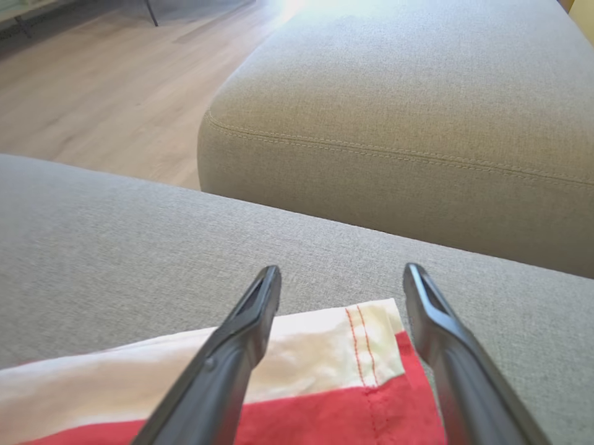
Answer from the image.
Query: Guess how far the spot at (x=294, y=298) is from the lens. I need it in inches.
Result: 6.6
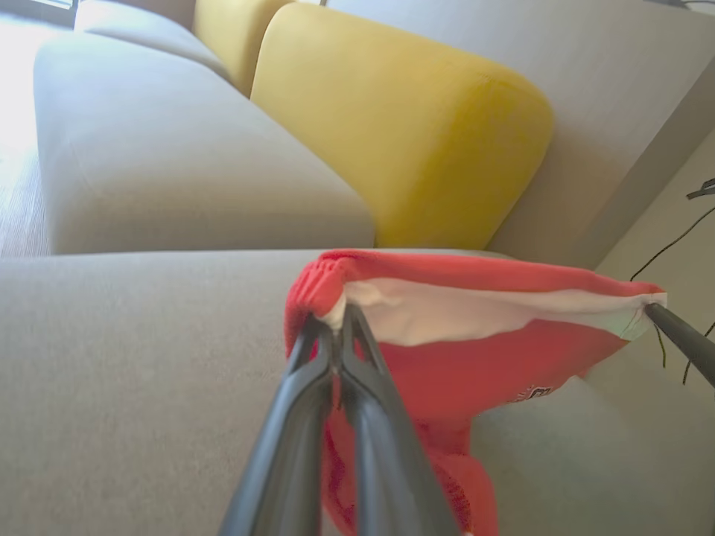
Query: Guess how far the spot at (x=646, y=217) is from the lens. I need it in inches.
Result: 36.3
